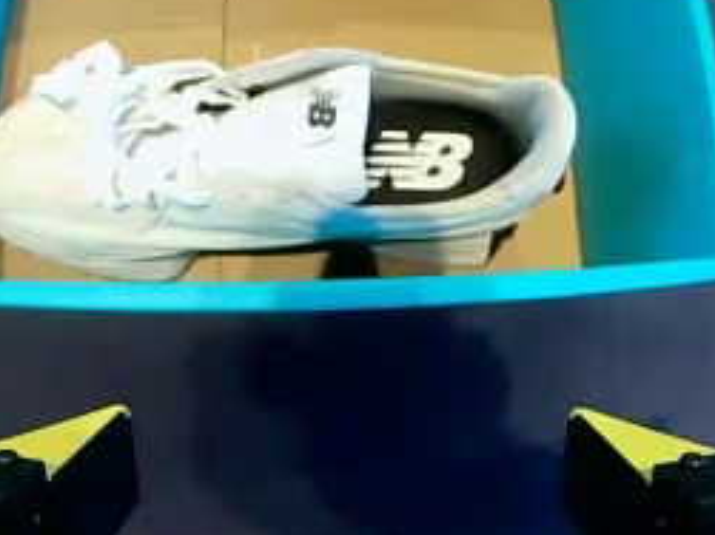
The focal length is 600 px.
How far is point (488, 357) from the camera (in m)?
0.330
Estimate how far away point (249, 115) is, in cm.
22.8
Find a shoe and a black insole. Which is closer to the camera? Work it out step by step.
Shoe: at (121, 172), depth: about 23.4 cm
Black insole: at (431, 155), depth: about 28.7 cm
Compare the depths: 23.4 < 28.7
Closer: shoe
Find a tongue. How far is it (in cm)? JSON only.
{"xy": [291, 135], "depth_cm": 21.7}
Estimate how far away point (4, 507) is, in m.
0.062
